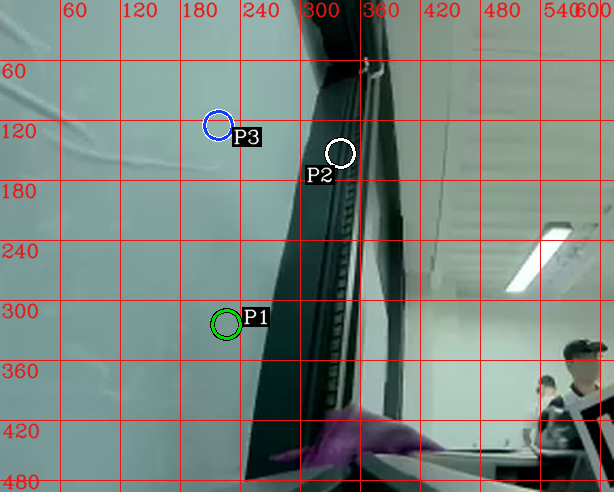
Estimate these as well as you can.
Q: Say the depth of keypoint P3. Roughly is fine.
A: 27 centimetres.
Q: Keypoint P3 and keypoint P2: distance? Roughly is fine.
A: 23 centimetres.
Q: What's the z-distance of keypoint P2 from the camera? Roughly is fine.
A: 47 centimetres.
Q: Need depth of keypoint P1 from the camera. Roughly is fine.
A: 26 centimetres.
